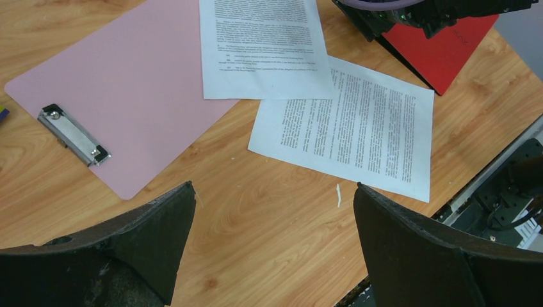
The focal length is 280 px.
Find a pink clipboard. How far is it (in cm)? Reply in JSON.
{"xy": [129, 96], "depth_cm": 37.8}
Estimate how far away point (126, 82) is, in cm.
38.3
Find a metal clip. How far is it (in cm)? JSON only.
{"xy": [71, 134], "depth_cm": 34.5}
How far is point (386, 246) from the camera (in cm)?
10.5
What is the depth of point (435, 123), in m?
0.484
